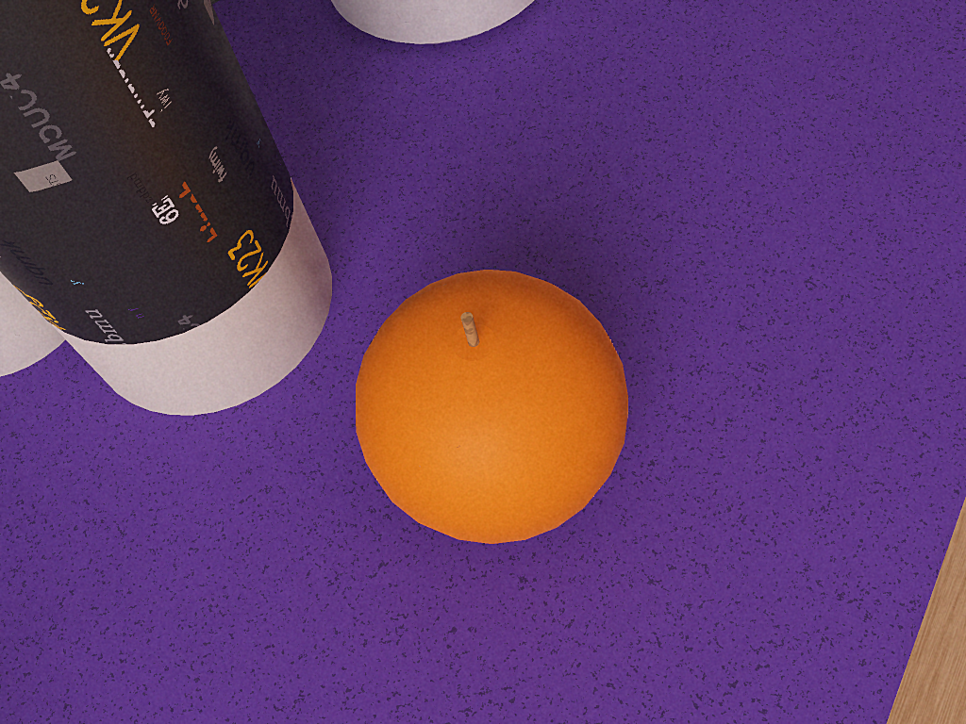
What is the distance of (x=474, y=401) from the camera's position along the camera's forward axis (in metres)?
0.213

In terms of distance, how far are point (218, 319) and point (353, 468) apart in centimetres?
5.4

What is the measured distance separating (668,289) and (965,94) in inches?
4.49

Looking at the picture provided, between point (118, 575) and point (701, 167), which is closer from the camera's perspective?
point (118, 575)

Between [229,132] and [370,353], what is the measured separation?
0.059m

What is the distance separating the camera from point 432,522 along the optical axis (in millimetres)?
230

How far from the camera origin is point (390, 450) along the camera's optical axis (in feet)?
0.727

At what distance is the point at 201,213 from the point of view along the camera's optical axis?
0.754 ft

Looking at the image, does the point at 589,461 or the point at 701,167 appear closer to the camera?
the point at 589,461

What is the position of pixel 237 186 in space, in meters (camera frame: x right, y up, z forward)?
(-0.057, 0.041, 0.237)

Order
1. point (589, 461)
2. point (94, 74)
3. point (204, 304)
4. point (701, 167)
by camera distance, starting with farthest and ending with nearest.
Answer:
1. point (701, 167)
2. point (204, 304)
3. point (589, 461)
4. point (94, 74)

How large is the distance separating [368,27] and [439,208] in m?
0.080

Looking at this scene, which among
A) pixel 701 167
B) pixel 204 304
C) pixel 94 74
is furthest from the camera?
pixel 701 167

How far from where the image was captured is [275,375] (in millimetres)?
288

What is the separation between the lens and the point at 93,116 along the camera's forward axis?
19.5 centimetres

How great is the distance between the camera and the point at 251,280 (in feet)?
0.840

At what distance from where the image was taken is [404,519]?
0.265m

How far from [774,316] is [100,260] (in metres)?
0.175

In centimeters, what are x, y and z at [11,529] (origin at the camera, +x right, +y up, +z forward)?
(-13.0, -4.6, 27.9)

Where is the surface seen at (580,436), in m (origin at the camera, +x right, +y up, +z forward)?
(0.021, -0.016, 0.218)

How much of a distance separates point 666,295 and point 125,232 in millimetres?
146

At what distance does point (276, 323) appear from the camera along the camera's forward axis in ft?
0.900
